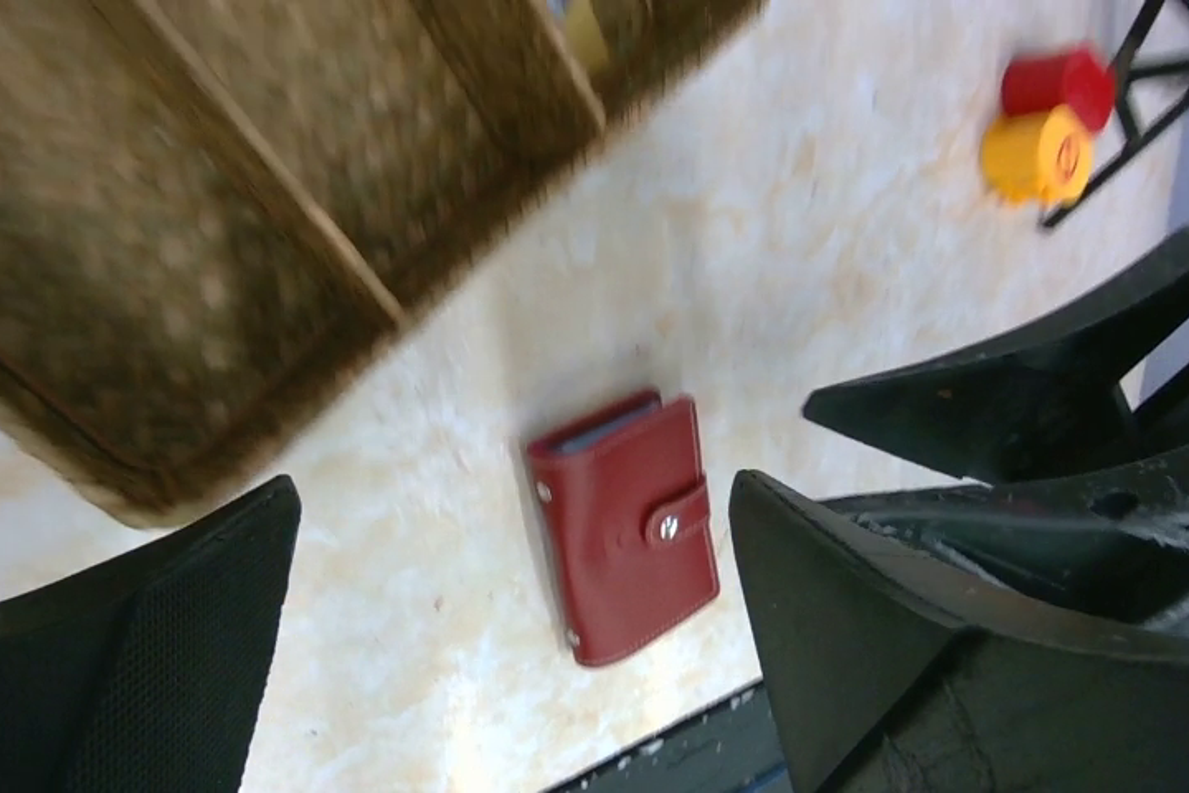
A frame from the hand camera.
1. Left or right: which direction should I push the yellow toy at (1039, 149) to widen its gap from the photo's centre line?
right
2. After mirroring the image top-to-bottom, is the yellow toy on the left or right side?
right
